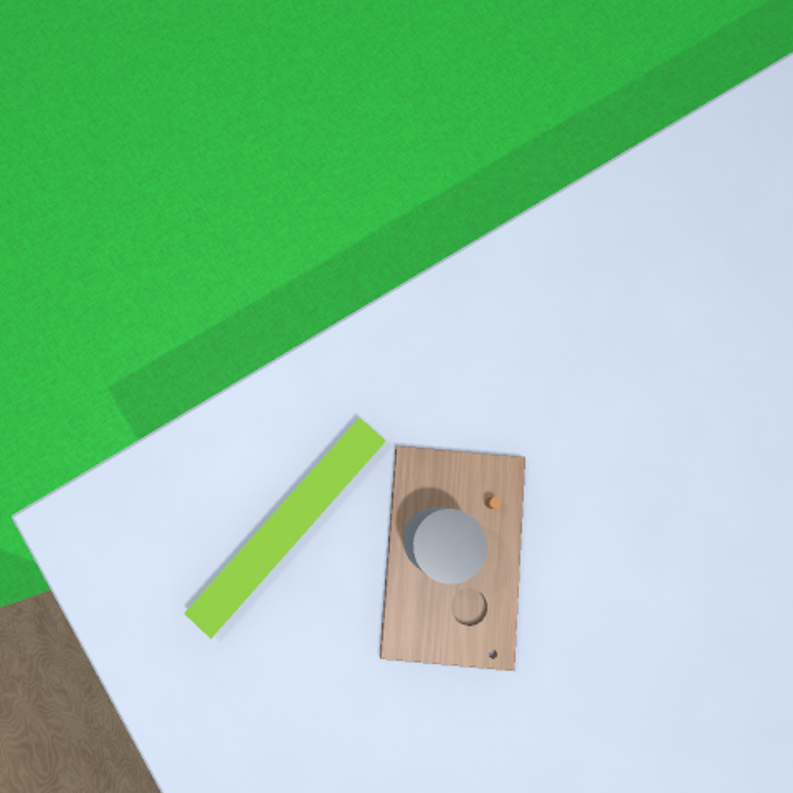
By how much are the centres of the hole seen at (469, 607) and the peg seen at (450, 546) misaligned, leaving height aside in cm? 4
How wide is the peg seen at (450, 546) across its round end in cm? 4
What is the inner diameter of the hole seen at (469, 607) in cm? 2
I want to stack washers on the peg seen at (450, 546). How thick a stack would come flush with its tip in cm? 5
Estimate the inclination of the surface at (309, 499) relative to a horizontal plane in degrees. 0
